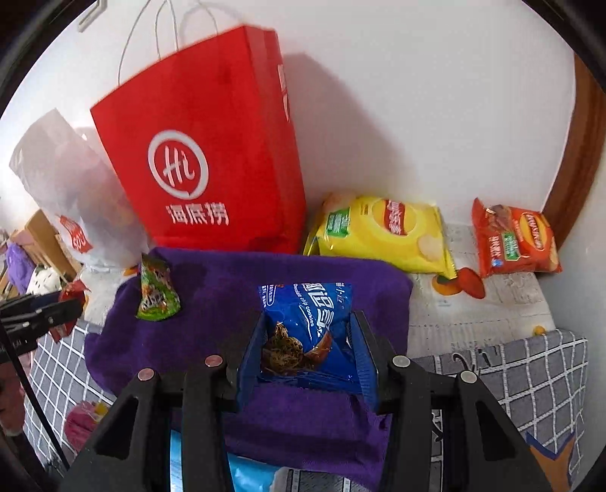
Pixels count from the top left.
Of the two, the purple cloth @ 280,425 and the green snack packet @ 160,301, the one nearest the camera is the purple cloth.
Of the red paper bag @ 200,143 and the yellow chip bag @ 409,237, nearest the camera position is the red paper bag.
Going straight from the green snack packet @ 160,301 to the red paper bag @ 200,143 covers 19.2 centimeters.
